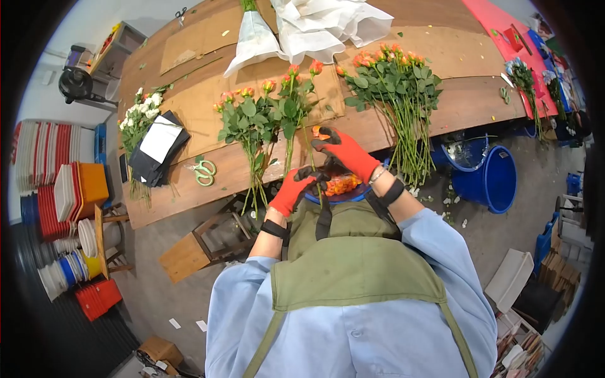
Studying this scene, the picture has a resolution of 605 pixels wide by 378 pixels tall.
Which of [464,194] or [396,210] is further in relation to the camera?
[464,194]

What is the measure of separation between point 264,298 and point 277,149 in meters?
0.481

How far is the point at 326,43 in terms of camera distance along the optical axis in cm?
48.2

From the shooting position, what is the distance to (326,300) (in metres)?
0.232

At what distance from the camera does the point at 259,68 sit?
607mm

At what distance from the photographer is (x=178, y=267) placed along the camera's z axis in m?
0.822

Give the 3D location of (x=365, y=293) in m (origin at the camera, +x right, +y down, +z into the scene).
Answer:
(0.085, 0.139, 0.233)

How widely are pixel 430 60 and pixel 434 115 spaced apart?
0.266 meters

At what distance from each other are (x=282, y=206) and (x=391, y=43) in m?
0.754

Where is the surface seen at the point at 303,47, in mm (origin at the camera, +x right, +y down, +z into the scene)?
(-2, -451, 477)

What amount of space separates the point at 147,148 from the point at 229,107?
0.370 m

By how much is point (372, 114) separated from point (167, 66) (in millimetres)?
990

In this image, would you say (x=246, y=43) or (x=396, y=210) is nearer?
(x=396, y=210)

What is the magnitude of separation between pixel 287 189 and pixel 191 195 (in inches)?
17.75

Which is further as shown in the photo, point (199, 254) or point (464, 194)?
point (464, 194)

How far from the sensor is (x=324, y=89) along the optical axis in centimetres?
58.9

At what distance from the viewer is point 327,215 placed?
0.451 m

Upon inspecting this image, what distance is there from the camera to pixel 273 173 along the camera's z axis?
63.3 centimetres

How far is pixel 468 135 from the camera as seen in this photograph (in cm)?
85.8

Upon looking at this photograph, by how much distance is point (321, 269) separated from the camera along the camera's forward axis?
0.276m

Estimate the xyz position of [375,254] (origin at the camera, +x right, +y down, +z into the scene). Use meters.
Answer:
(0.114, 0.099, 0.282)

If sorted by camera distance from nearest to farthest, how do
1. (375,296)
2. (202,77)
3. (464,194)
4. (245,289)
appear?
(375,296)
(245,289)
(202,77)
(464,194)

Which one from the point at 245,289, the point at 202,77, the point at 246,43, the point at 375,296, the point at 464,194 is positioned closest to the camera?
the point at 375,296
